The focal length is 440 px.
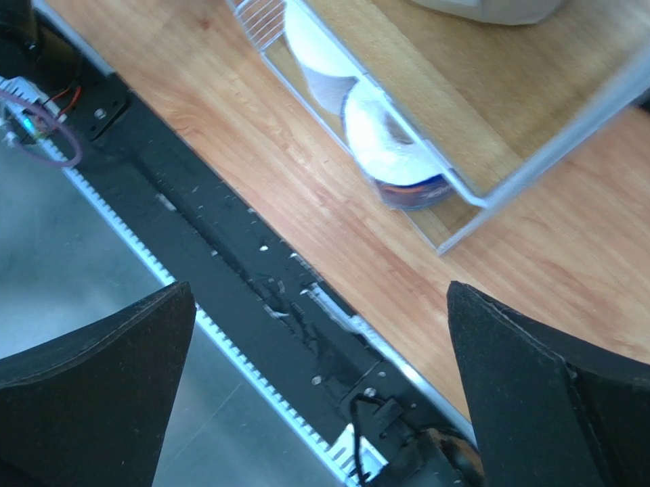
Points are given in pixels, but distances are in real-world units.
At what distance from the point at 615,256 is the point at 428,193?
0.198 metres

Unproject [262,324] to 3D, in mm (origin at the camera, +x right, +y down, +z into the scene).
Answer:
(-66, 85, 461)

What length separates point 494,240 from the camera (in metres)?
0.428

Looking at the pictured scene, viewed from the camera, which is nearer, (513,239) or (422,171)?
(422,171)

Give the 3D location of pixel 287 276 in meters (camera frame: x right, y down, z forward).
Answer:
(-0.040, 0.035, 0.462)

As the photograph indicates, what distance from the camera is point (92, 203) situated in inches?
20.25

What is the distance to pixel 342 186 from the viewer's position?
0.462m

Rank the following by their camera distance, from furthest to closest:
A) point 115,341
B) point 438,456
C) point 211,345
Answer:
point 211,345 > point 438,456 > point 115,341

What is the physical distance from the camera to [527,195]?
16.81 inches

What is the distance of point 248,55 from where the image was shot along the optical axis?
497mm

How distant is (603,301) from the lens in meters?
0.405

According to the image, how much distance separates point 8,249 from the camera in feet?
1.744

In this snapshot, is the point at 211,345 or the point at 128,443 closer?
the point at 128,443

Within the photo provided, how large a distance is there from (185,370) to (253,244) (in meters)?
0.156

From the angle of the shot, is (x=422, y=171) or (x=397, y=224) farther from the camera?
(x=397, y=224)

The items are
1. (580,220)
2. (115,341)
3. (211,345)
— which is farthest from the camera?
(211,345)

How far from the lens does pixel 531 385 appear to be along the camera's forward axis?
8.8 cm

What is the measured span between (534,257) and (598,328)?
0.085 meters

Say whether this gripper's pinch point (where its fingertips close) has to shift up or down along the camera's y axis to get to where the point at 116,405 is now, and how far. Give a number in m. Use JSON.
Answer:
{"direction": "down", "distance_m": 0.018}

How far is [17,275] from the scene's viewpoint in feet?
1.723

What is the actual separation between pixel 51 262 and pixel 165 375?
1.598ft

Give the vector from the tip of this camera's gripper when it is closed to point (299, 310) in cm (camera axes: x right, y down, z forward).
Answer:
(-2.4, 5.3, 30.7)

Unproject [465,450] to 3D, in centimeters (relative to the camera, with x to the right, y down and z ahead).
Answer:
(9.8, 14.4, 30.4)

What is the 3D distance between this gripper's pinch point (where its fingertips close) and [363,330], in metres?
0.305

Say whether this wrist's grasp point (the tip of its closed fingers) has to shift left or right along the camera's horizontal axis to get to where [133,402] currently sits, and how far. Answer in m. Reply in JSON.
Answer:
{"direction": "left", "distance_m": 0.043}

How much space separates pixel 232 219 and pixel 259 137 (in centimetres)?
9.6

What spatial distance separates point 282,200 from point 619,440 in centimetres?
42.6
